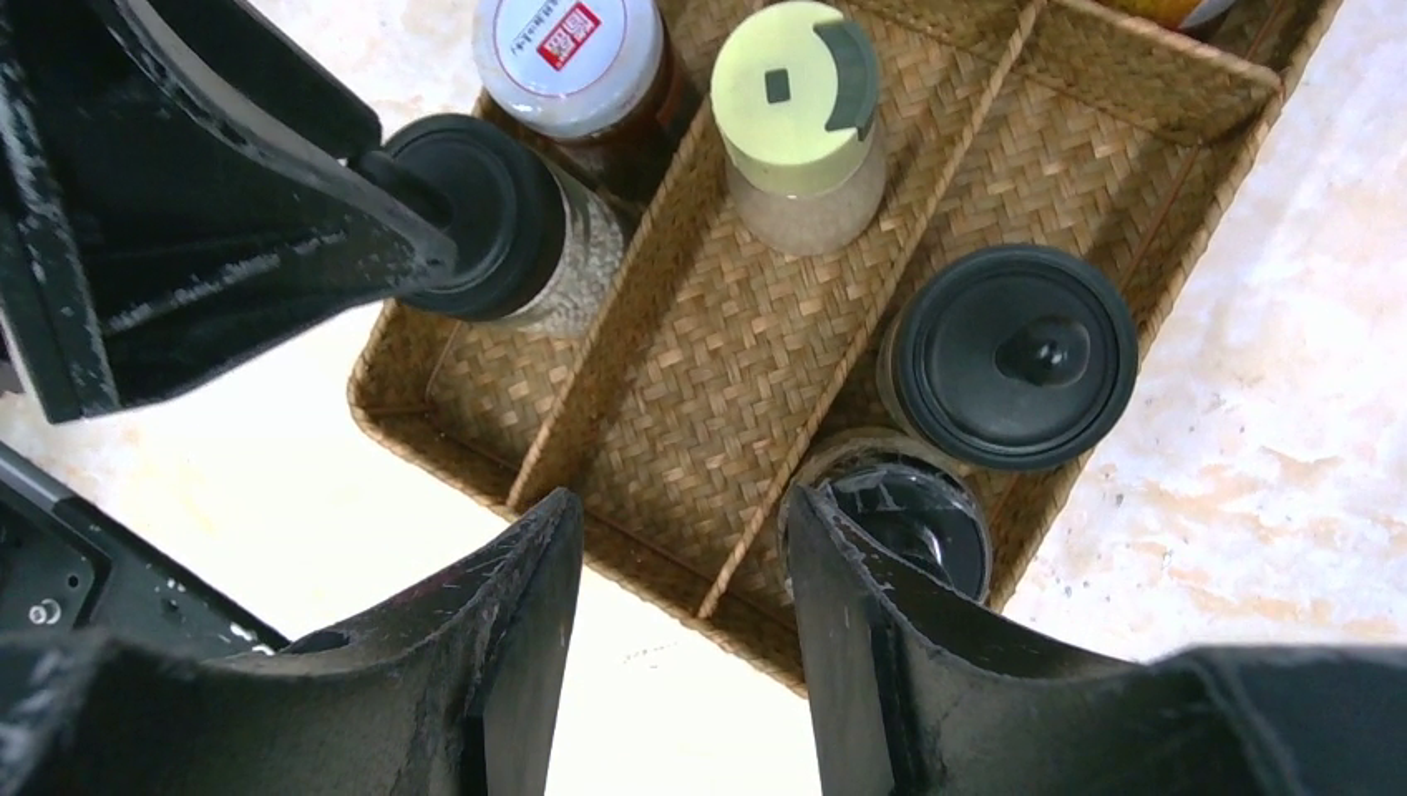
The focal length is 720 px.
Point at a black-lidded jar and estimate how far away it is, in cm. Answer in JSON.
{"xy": [1057, 332], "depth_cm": 15.3}
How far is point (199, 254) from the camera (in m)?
0.131
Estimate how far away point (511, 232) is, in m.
0.216
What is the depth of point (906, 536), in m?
0.193
